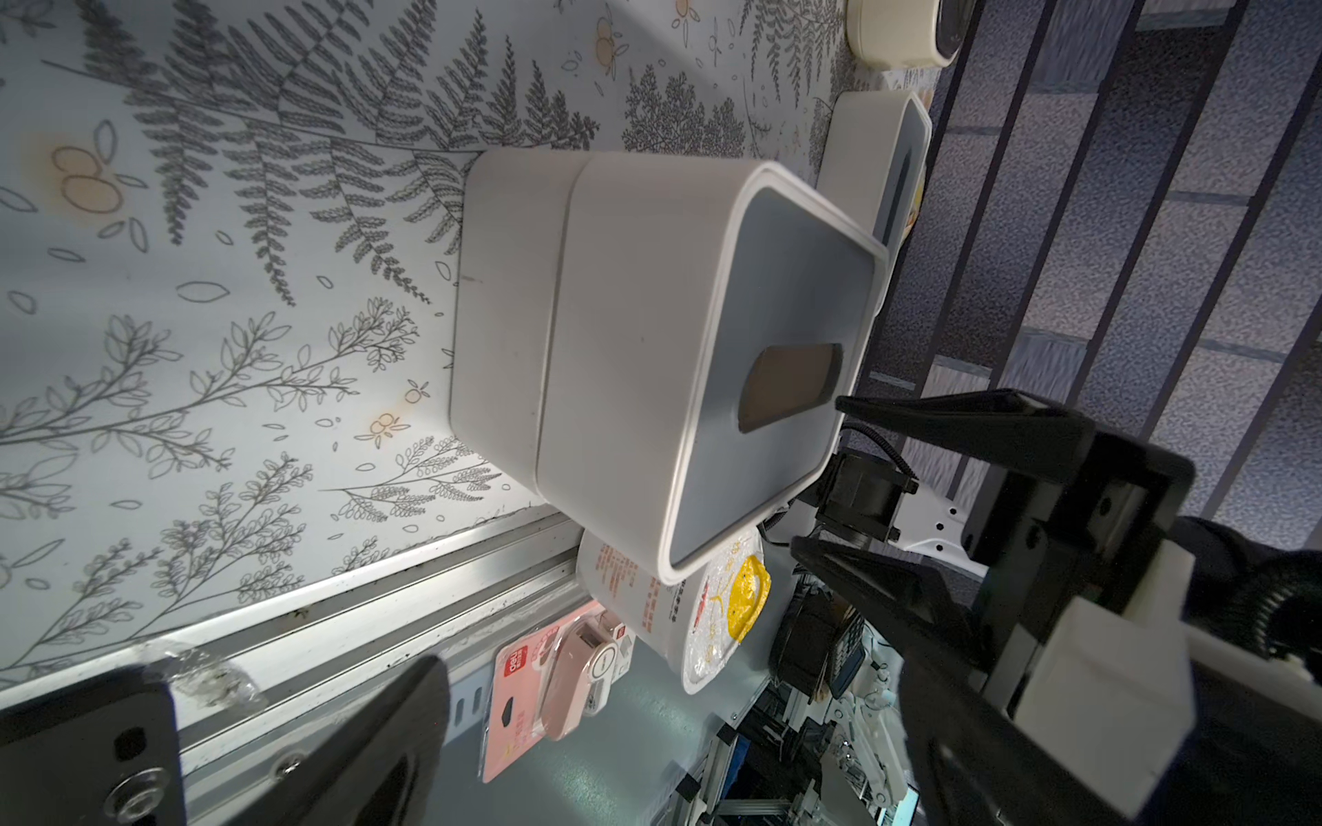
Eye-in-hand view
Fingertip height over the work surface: 6 inches
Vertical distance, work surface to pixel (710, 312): 5 inches
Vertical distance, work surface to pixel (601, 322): 3 inches
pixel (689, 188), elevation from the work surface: 4 inches
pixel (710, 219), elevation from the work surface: 4 inches
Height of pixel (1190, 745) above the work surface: 9 inches
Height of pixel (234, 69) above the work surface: 0 inches
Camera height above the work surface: 7 inches
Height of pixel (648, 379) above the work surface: 4 inches
